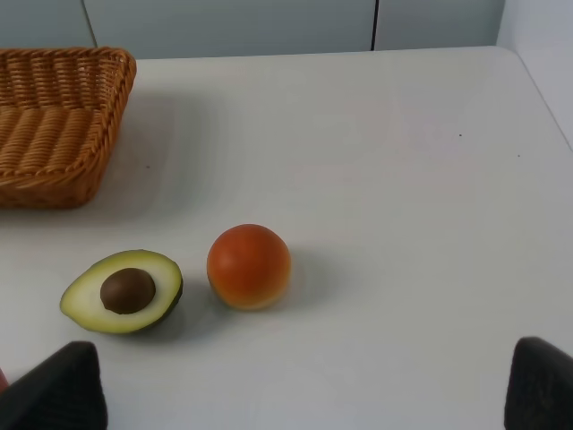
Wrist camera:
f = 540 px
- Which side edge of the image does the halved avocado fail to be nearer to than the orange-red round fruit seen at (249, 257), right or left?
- Right.
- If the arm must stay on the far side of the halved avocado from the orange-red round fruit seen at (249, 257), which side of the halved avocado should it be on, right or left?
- Left.
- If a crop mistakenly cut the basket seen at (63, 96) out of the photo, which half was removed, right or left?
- Left.
